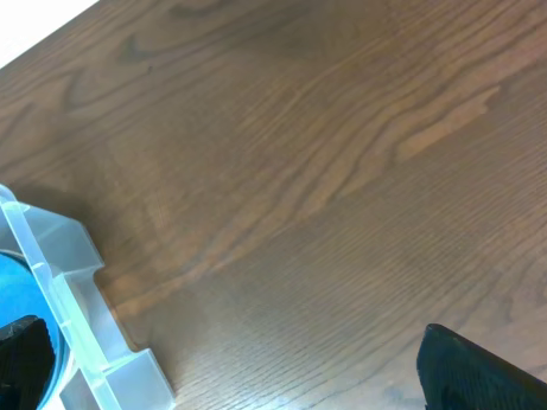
[INFO] lateral and vertical fingertip move to the container seen at (118, 391) (cm): left 8.9, down 18.6
[INFO] the container seen at (118, 391) camera depth (cm): 30.5
